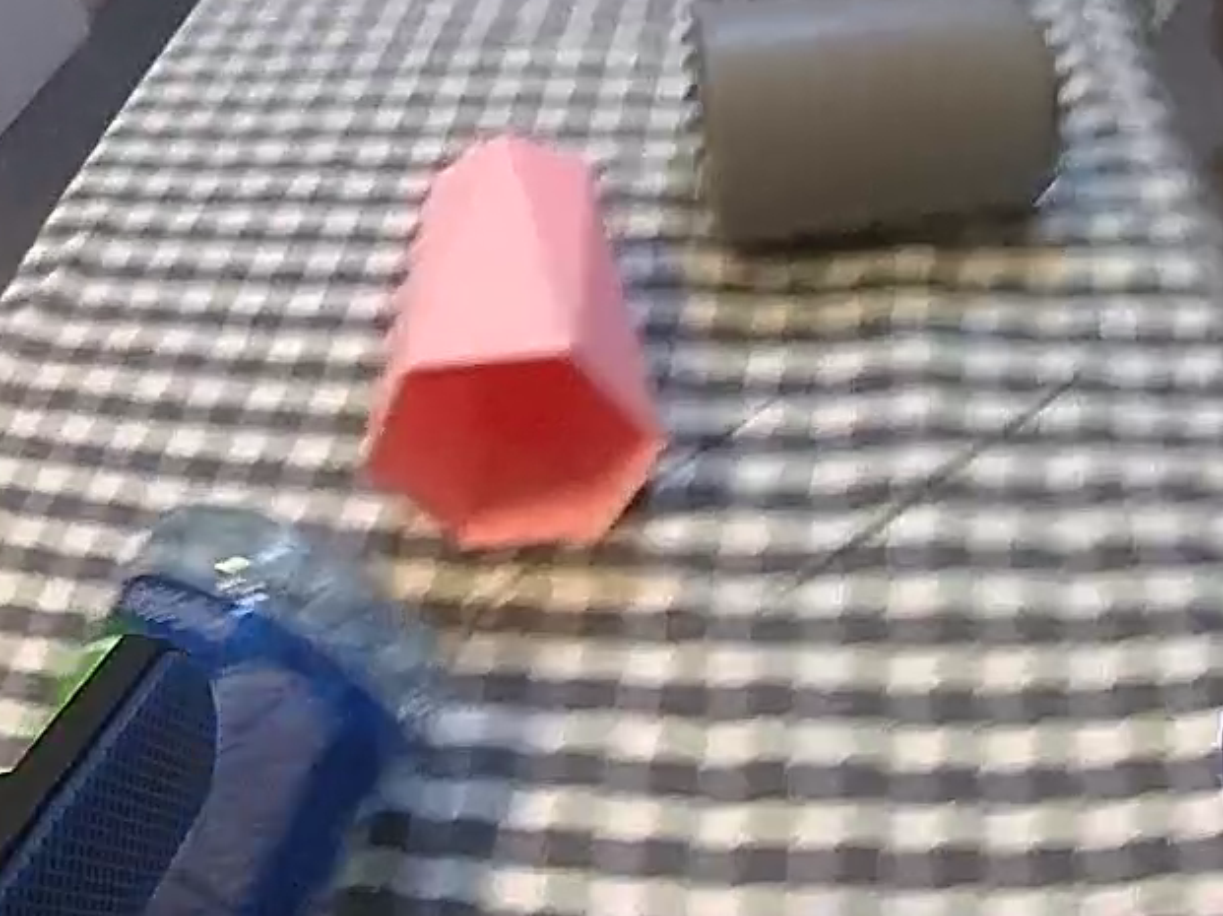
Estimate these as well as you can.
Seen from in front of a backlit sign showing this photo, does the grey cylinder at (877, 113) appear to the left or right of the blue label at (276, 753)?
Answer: Right
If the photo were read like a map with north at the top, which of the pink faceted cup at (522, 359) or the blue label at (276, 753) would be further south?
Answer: The blue label
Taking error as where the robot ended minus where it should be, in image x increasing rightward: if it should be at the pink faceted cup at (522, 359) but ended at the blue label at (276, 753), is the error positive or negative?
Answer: Negative
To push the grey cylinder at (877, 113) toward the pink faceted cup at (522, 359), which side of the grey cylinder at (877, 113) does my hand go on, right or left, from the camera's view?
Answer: Right
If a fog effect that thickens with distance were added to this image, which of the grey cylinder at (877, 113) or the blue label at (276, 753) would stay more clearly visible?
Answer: The blue label
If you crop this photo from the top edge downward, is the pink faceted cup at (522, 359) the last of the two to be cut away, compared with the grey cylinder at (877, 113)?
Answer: Yes
